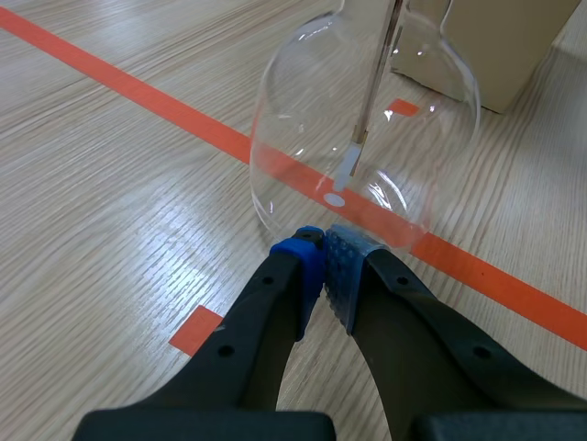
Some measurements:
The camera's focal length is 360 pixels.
Looking at this photo, is the spot at column 131, row 315 farther from the camera than the spot at column 2, row 149?
=> no
Which has the lower depth value, the spot at column 169, row 182 or the spot at column 132, row 93?
=> the spot at column 169, row 182
How far off is the spot at column 389, row 339 from whoever took this picture, in mm?
=> 108 millimetres
Looking at this photo, what's the depth of the spot at column 206, row 395, in mm?
=> 69 millimetres
Between the spot at column 188, row 382 and the spot at column 2, row 149, how far is it, in mm?
=> 203 millimetres
Check whether the distance from the camera to the spot at column 188, row 382 is below 140 millimetres.
=> yes
How far does the spot at column 131, row 315 sit from the spot at column 389, row 339, in mm?
=> 105 millimetres
